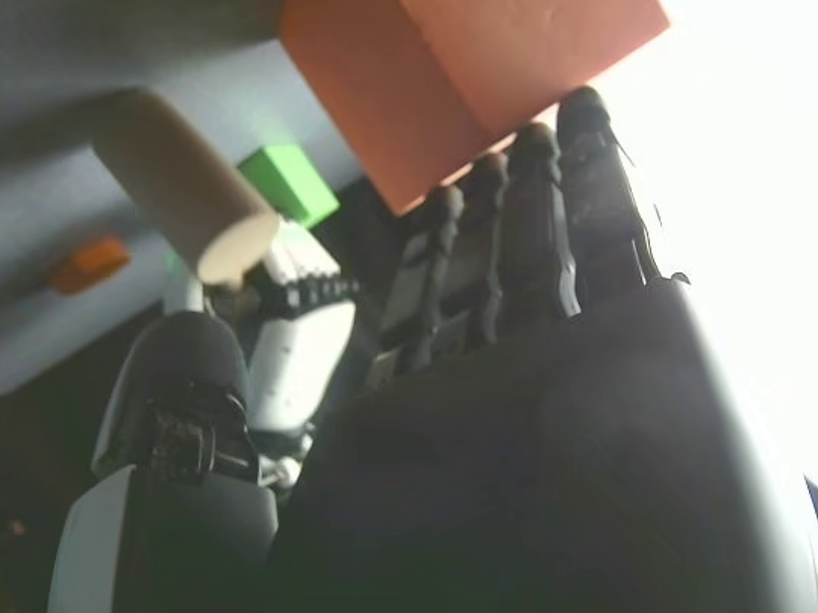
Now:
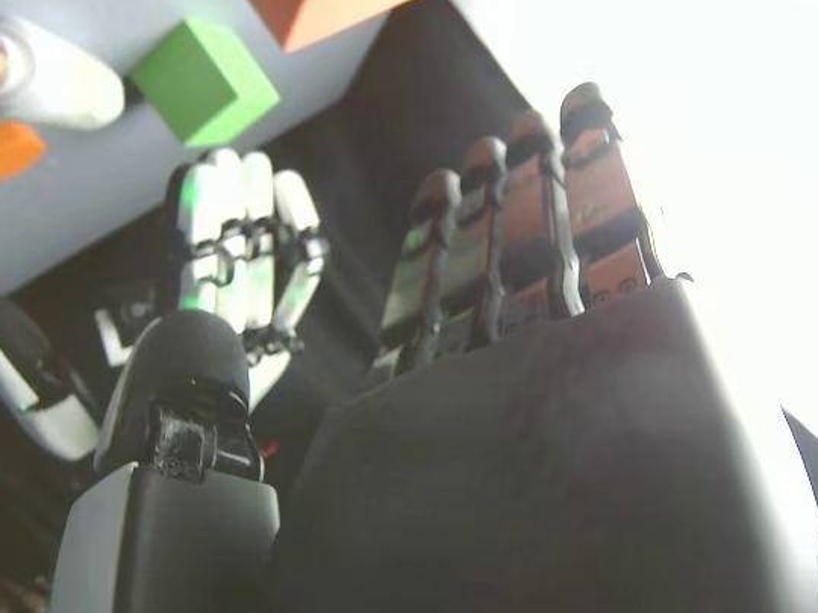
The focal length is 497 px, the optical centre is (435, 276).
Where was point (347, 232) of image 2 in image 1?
[375, 293]
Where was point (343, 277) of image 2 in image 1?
[370, 337]
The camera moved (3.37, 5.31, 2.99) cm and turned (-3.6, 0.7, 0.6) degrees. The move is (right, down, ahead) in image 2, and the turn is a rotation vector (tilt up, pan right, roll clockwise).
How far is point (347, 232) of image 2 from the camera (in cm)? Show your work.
Match in image 1: (375, 293)
Lens distortion: small
Corrected for the turn = (375, 293) rotated by (3.6, -0.7, -0.6) degrees = (369, 262)
Parallax in y = 262 − 232 = 30 px
Pixels from centre = 262 − 276 = -14 px
Depth = (focal length × move down − pixels from centre × move ahead) ÷ parallax = (497 × 5.31 − (-14) × 2.99) ÷ 30 = (2639.07 − (-41.86)) ÷ 30 = 2680.93 ÷ 30 = 89.4 cm
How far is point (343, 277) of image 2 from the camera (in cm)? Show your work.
Match in image 1: (370, 337)
Lens distortion: small
Corrected for the turn = (370, 337) rotated by (3.6, -0.7, -0.6) degrees = (365, 306)
Parallax in y = 306 − 277 = 29 px
Pixels from centre = 306 − 276 = 30 px
Depth = (focal length × move down − pixels from centre × move ahead) ÷ parallax = (497 × 5.31 − 30 × 2.99) ÷ 29 = (2639.07 − 89.7) ÷ 29 = 2549.37 ÷ 29 = 87.9 cm
